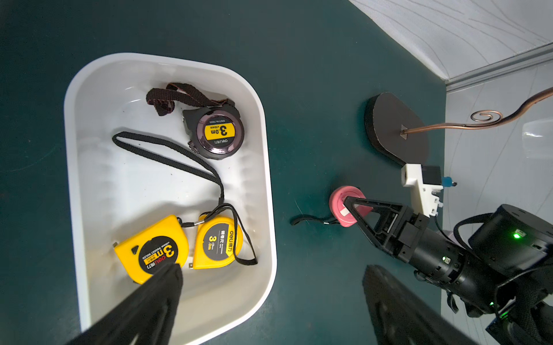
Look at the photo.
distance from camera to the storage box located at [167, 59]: 0.170 metres
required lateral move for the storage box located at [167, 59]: left
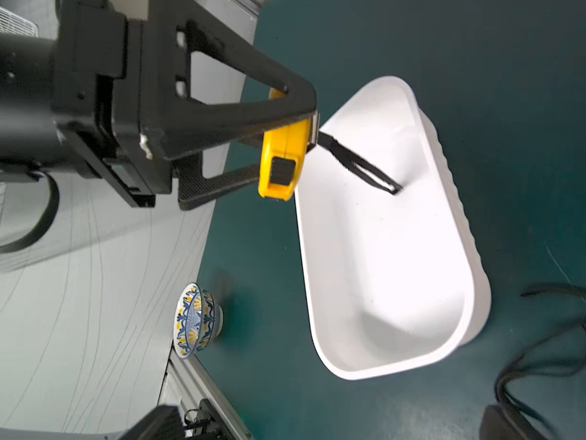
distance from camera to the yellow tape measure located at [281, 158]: 0.171 metres
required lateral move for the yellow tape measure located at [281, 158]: left
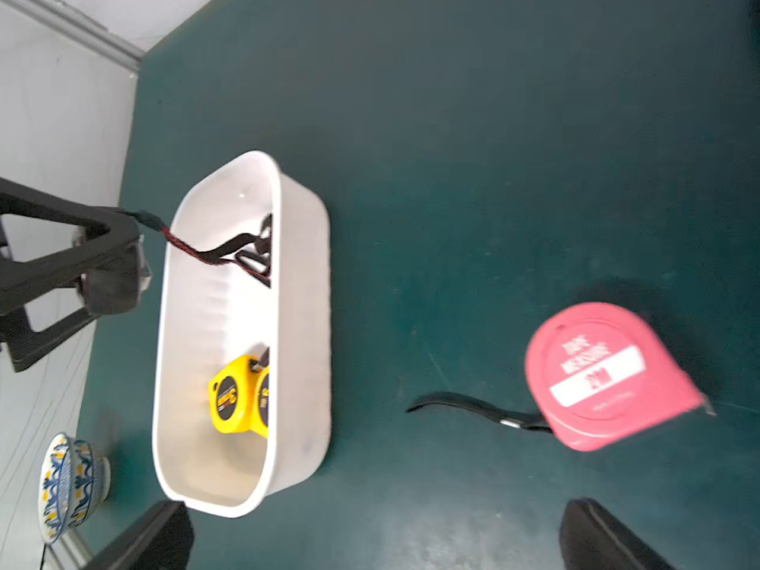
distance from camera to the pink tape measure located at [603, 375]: 0.183 metres
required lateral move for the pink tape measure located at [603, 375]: right
